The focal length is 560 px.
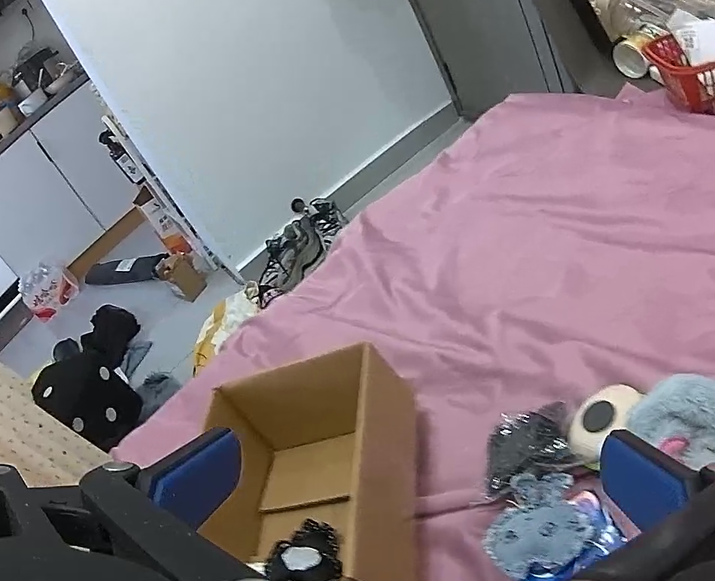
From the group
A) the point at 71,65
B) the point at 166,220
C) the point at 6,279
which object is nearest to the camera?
the point at 166,220

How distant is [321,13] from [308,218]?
583 mm

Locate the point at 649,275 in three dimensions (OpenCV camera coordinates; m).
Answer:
(0.239, -0.013, 0.418)

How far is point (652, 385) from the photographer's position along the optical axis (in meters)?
0.332

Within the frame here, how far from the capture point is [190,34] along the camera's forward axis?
4.241 feet

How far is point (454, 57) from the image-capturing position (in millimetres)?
1601

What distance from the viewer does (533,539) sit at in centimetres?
27.8

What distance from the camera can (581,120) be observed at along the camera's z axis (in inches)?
24.41

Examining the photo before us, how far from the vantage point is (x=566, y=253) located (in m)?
0.488

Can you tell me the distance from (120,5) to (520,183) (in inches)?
44.57

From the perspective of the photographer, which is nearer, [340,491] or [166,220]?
[340,491]

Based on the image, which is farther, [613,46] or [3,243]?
[3,243]

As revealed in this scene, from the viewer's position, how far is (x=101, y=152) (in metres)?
2.286

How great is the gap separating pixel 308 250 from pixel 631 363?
122.4 centimetres

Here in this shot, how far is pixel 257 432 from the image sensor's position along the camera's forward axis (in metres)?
0.478

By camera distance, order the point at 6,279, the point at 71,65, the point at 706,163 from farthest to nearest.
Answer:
the point at 6,279, the point at 71,65, the point at 706,163

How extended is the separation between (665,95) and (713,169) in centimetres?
22.4

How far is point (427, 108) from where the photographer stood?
173.1 cm

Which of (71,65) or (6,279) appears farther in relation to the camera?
(6,279)

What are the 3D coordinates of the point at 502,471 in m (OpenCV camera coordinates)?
(0.091, 0.116, 0.335)

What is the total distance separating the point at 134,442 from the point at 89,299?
180.1 centimetres

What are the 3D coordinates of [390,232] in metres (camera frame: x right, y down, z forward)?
(0.038, -0.066, 0.644)

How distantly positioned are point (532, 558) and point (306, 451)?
244mm
